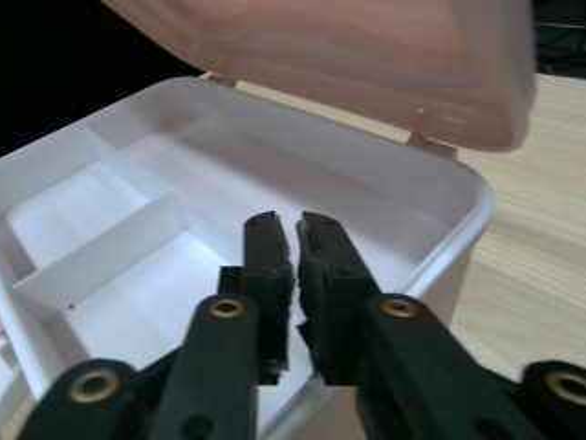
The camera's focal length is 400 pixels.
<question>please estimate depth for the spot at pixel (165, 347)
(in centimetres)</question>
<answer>Roughly 15.9 centimetres.</answer>
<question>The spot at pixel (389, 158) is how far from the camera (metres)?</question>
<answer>That's 0.185 metres.</answer>
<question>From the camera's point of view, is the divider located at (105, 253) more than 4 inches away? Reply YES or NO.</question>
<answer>YES.</answer>
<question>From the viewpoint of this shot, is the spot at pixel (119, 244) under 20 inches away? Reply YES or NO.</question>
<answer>YES.</answer>
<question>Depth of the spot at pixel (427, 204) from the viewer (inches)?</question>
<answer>Estimated at 7.2 inches.</answer>
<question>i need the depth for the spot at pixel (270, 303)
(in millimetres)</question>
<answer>Close to 80 millimetres.</answer>
